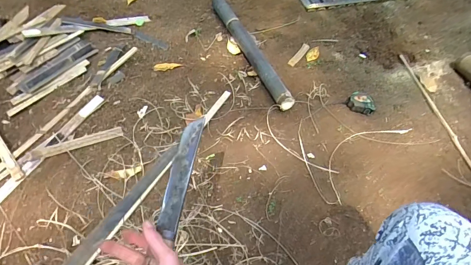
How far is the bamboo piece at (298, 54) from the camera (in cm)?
128.4
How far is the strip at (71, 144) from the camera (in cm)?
92.0
